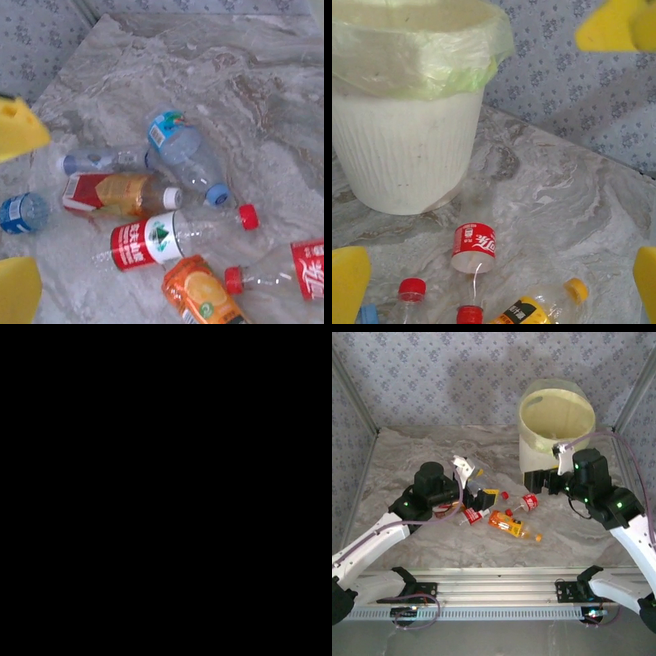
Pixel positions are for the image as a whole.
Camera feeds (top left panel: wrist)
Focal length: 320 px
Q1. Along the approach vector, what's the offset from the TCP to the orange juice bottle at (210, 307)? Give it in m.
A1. ~0.168 metres

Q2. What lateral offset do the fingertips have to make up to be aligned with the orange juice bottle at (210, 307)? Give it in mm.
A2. 16 millimetres to the right

